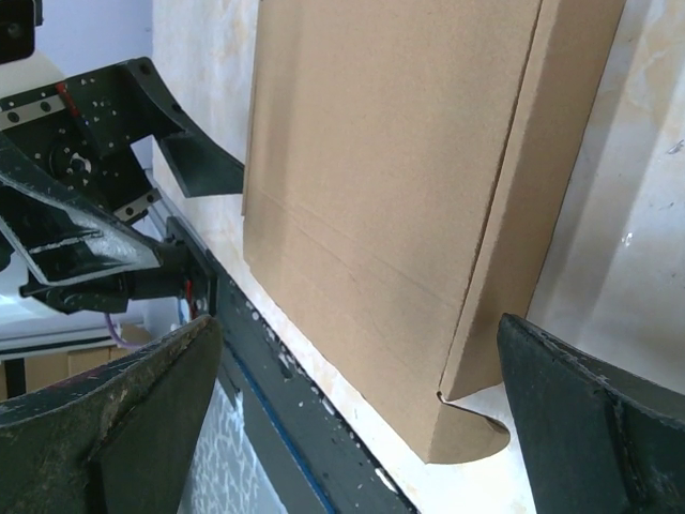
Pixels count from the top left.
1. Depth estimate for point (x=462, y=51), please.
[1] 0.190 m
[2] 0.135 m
2
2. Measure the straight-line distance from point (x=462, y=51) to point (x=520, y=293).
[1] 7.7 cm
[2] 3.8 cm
1
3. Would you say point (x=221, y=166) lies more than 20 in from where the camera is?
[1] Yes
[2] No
2
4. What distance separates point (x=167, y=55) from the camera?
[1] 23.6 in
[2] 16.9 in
1
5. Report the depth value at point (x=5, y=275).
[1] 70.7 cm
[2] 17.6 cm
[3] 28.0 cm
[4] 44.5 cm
4
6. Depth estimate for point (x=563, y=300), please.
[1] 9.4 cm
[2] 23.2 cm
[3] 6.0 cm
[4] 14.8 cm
4
